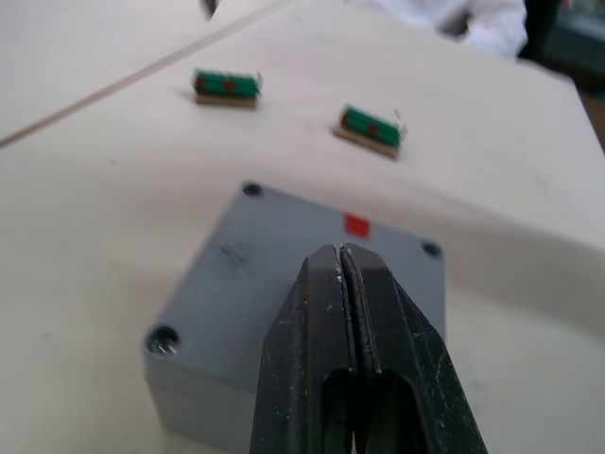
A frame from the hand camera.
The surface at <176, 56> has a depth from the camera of 12 inches.
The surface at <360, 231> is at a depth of 5 inches.
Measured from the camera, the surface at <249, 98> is 11 inches away.
